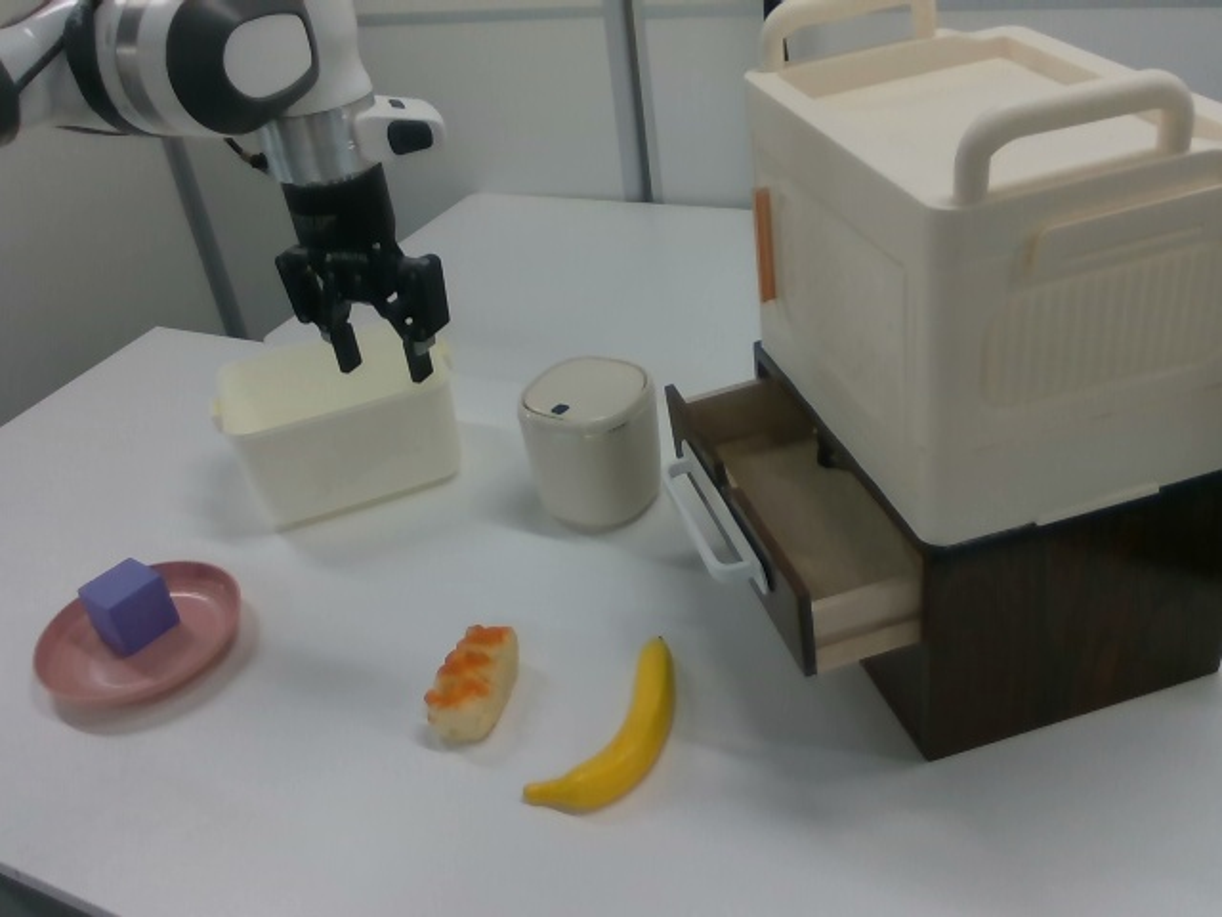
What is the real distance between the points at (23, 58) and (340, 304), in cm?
28.3
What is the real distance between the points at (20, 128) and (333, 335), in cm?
27.8
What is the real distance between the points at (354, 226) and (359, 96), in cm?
9.1
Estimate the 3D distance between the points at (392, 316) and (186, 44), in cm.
25.7
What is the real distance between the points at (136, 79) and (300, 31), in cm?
10.6
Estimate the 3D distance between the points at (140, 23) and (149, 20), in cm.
0.8
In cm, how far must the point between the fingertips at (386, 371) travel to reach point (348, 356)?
3.6
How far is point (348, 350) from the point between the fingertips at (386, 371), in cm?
3.8
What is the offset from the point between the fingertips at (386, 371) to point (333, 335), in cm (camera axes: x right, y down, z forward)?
-4.1, -2.8, -1.1
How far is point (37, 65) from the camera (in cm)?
72.6
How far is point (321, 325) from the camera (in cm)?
93.3
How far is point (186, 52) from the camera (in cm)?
68.7
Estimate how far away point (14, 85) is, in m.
0.71
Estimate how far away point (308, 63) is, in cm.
74.9
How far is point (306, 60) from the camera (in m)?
0.75
